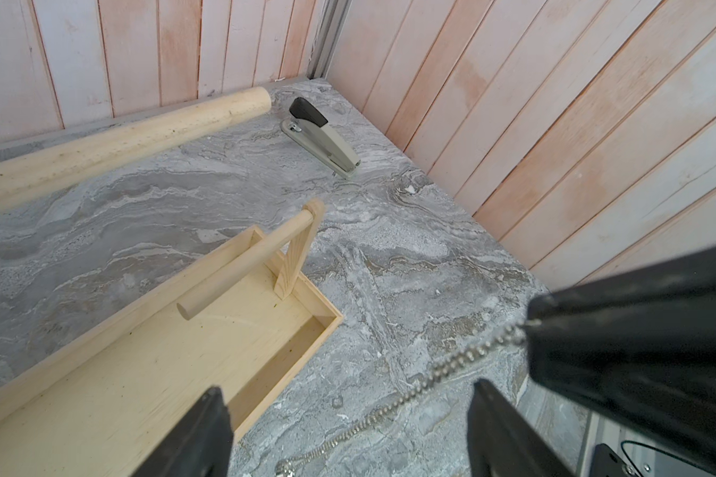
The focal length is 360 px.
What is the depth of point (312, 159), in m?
0.598
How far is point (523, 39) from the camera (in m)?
0.553
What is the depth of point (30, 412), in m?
0.283
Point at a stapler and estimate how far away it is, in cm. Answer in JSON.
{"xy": [305, 127], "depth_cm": 59.5}
